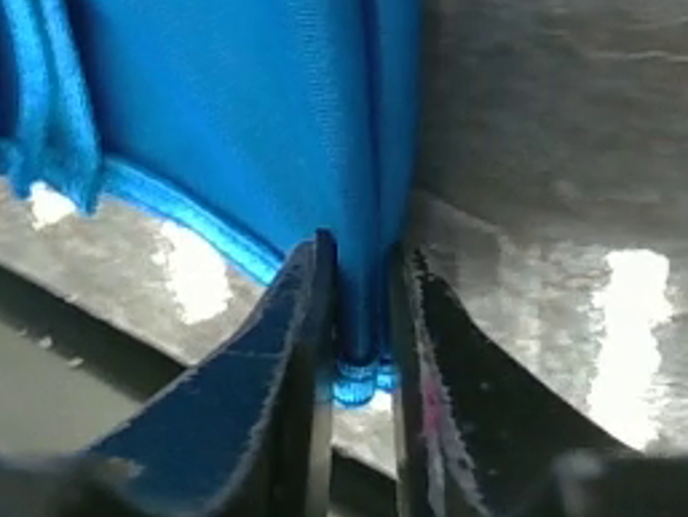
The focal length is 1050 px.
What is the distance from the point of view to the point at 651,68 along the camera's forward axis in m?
0.118

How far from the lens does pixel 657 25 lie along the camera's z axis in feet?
0.375

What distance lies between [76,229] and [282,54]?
102 millimetres

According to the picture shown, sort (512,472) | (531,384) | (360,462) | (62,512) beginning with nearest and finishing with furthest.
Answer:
1. (62,512)
2. (512,472)
3. (531,384)
4. (360,462)

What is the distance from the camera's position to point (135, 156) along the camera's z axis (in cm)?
18.6

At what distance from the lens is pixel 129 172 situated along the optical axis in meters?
0.187

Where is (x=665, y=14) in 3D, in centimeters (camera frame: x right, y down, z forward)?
(3.6, -2.7, 11.3)

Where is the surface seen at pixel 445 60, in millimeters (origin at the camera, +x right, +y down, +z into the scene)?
(14, -26, 136)

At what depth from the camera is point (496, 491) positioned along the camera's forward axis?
69 mm

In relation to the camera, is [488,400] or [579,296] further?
[579,296]

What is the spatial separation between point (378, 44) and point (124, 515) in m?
0.097

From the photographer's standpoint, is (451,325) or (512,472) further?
(451,325)

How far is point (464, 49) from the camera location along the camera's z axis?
13.3 centimetres

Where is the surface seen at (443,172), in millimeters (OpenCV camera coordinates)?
(14, -12, 149)

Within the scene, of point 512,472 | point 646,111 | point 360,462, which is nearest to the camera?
point 512,472

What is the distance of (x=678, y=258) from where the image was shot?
0.432 feet

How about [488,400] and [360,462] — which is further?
[360,462]

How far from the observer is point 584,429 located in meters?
0.086

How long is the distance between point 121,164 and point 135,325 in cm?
5.7

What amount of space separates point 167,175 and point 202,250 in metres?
0.023

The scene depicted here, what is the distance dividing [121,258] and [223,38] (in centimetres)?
8.3

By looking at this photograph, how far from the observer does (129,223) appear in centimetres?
21.2

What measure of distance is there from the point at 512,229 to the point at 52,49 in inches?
3.40
